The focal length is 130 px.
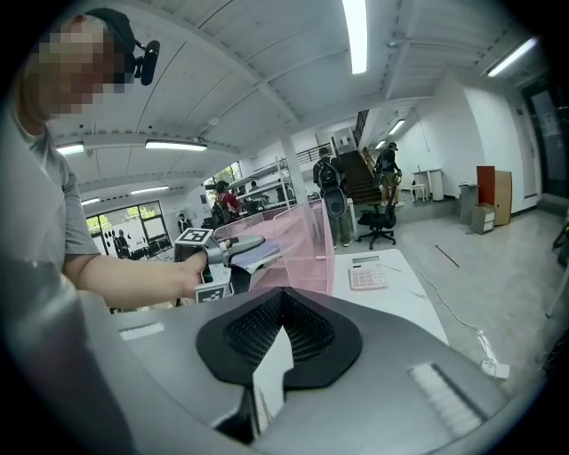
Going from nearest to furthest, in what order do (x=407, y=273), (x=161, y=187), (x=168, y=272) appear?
1. (x=168, y=272)
2. (x=407, y=273)
3. (x=161, y=187)

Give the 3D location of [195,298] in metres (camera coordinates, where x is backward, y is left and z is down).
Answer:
(-0.187, 0.154, 0.130)

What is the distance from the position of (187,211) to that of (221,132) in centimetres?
422.5

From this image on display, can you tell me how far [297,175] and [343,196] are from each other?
157.4 centimetres

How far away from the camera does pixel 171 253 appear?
4089 millimetres

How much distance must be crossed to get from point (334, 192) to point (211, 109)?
8.085 ft

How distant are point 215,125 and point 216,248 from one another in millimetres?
3066

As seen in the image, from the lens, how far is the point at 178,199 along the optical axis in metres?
4.973

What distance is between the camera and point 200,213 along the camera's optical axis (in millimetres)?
5582

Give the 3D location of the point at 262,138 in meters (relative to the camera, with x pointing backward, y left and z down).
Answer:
(-3.180, 0.596, -2.200)

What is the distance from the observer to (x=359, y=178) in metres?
4.996

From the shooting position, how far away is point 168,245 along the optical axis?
437.8 cm

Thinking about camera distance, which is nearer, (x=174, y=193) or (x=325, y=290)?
(x=325, y=290)

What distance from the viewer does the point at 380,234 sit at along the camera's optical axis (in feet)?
6.651

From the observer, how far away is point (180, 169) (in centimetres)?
347.7

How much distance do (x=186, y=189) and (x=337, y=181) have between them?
628.4 centimetres

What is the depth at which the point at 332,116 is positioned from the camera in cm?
241.4

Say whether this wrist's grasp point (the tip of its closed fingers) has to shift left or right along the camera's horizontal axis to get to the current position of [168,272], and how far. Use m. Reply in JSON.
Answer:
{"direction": "left", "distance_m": 0.187}

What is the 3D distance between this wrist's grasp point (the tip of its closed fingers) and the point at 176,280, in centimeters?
19.1

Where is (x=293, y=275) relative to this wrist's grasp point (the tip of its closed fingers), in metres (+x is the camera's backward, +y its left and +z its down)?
(-0.251, -0.030, 0.094)

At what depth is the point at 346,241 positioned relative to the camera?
2281mm

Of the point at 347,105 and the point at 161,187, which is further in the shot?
the point at 161,187

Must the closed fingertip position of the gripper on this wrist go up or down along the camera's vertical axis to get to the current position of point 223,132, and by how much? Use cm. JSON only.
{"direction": "up", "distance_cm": 205.4}

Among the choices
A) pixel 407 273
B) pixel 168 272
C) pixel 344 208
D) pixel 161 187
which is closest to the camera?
pixel 168 272

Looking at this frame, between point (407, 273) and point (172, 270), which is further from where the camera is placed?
point (407, 273)

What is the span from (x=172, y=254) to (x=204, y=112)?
15.840 feet

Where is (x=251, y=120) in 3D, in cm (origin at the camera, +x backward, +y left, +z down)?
(-240.4, 72.3, -214.4)
